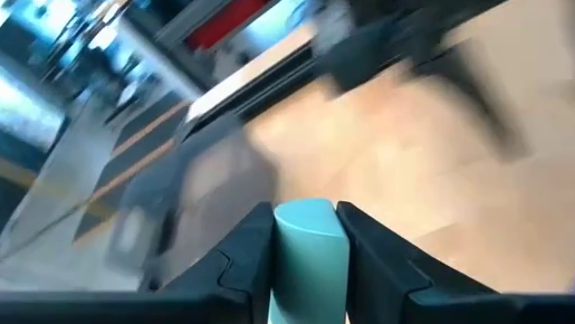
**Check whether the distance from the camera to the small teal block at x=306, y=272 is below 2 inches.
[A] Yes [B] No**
B

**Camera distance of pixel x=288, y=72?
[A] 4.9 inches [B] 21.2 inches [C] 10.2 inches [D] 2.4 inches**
B

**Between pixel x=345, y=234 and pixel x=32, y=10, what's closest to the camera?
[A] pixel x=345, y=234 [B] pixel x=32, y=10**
A

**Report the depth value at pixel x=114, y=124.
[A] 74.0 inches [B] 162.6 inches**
B

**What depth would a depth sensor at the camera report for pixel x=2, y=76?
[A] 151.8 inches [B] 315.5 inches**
A

